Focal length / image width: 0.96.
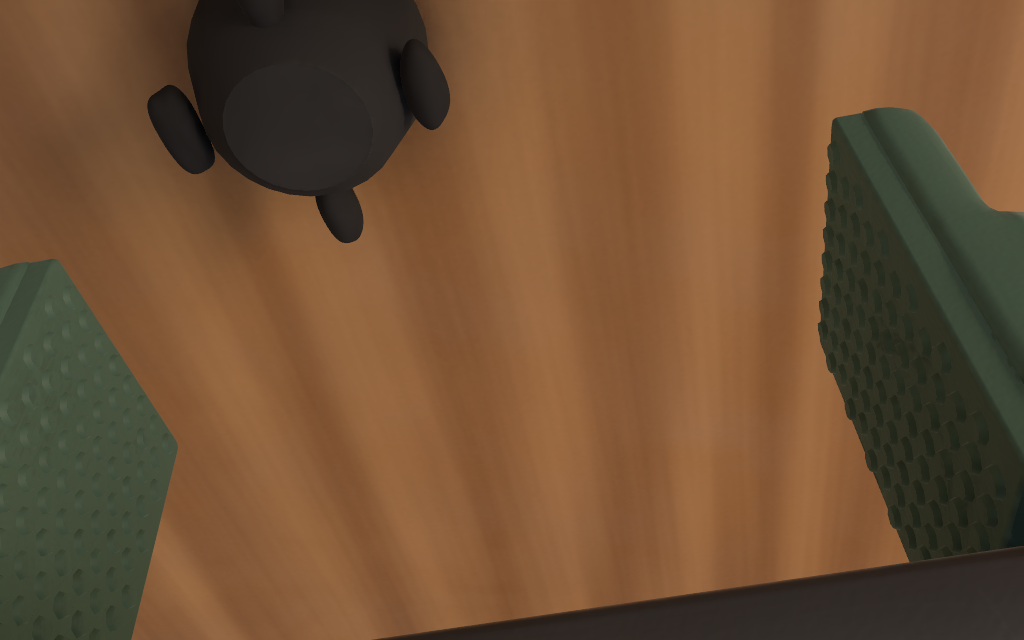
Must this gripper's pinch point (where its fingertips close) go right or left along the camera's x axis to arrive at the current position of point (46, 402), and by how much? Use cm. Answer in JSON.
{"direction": "left", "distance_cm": 4.8}

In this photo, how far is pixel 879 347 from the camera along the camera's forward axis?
111 millimetres

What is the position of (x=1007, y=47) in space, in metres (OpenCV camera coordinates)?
(0.126, -0.069, 0.250)

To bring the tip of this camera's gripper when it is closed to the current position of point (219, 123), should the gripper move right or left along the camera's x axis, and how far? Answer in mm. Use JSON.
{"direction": "left", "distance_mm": 57}

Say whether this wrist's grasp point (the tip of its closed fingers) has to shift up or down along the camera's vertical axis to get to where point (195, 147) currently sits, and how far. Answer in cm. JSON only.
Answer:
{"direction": "up", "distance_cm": 3.6}

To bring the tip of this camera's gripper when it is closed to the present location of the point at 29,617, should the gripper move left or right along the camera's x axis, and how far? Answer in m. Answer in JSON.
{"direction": "left", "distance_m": 0.044}

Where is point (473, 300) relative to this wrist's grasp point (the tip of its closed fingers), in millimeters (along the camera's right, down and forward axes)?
(-5, -3, 167)

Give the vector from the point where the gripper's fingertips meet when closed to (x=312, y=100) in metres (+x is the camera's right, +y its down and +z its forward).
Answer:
(-0.036, -0.044, 0.077)

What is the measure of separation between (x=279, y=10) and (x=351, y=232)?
0.06 meters

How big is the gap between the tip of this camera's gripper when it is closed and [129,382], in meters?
0.05

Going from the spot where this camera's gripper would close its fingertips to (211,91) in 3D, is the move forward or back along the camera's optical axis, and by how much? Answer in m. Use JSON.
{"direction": "forward", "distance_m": 0.078}

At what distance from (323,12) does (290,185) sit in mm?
39

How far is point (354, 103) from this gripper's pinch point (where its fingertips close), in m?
0.09

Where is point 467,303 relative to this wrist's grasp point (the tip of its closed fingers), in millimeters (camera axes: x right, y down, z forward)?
(-7, -2, 168)

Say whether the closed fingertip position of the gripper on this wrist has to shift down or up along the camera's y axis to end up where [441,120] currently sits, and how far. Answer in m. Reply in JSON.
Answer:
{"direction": "up", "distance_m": 0.042}

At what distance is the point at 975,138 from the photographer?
26.8 cm

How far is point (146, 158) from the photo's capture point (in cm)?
25.7

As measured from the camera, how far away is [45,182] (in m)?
0.26

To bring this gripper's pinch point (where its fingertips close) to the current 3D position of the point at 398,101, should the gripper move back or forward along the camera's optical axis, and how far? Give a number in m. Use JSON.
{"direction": "forward", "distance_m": 0.085}

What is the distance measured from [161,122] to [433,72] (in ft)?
0.20
